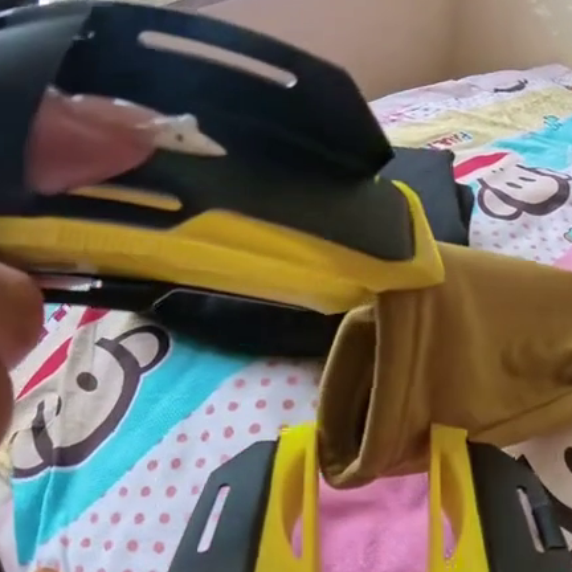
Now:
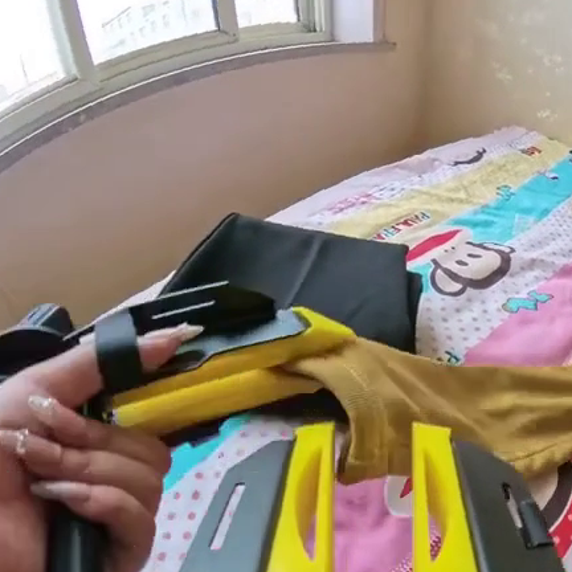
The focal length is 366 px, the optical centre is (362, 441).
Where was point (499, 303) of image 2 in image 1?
[560, 232]
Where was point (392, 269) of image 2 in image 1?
[441, 175]
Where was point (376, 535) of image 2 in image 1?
[413, 518]
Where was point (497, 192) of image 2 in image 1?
[544, 121]
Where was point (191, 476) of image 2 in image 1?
[175, 433]
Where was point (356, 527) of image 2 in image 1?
[389, 509]
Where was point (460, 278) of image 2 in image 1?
[513, 201]
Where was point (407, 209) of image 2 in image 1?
[444, 129]
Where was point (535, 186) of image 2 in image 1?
out of view
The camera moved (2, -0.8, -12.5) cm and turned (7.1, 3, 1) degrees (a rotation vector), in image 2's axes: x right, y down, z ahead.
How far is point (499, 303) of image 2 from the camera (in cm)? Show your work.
Same point in image 1: (560, 232)
Lens distortion: too large to triangulate
Depth by eye ≈ 68.2 cm
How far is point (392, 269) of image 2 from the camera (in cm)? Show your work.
Same point in image 1: (441, 175)
Lens distortion: too large to triangulate
Depth by eye ≈ 55.5 cm
